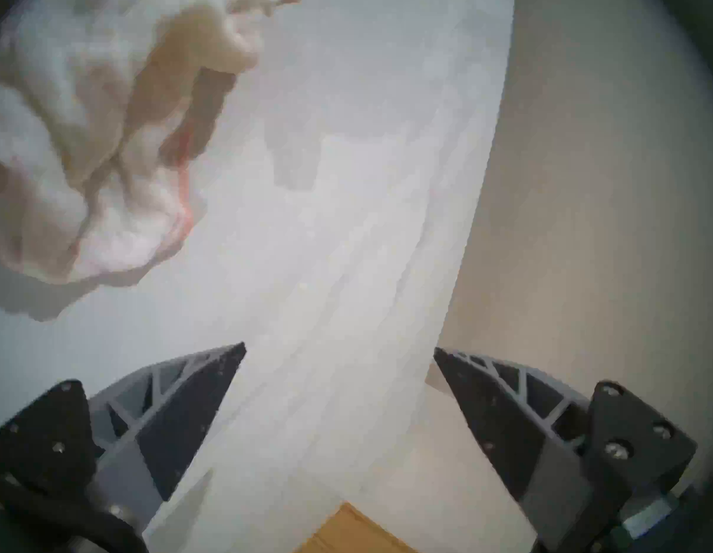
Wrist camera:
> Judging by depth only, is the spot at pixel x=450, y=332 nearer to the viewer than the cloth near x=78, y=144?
No
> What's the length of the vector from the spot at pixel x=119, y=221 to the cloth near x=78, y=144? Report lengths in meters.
0.055 meters
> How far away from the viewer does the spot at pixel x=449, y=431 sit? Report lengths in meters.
0.982 meters
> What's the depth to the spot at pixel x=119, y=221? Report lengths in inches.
5.0 inches
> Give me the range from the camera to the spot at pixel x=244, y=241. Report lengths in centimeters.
20.1 centimeters
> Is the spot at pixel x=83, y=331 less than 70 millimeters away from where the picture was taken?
No
